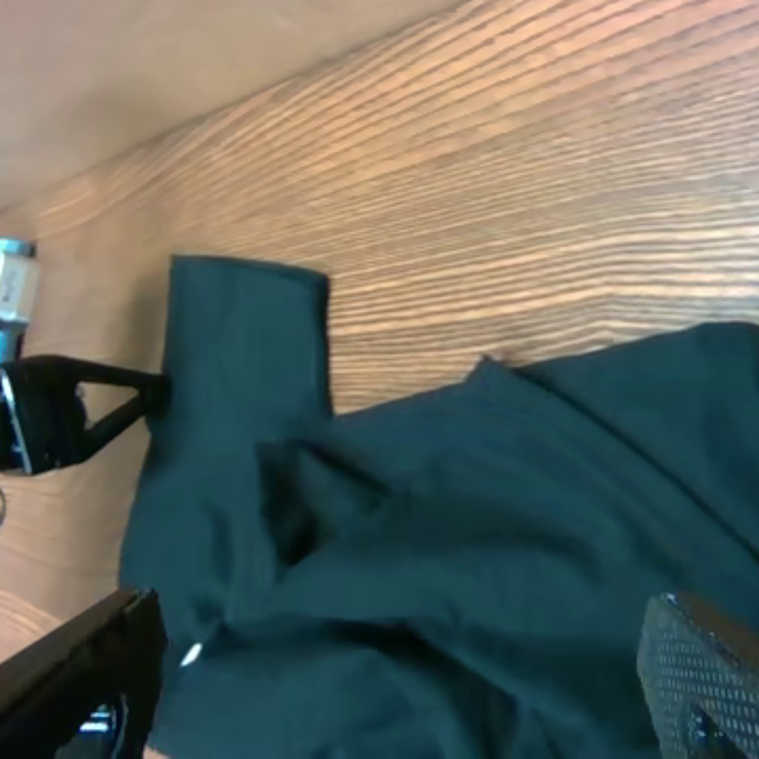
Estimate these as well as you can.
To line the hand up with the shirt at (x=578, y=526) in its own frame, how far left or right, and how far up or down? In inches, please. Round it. right 3 inches, down 4 inches
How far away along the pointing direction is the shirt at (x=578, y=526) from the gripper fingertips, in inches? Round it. 6 inches
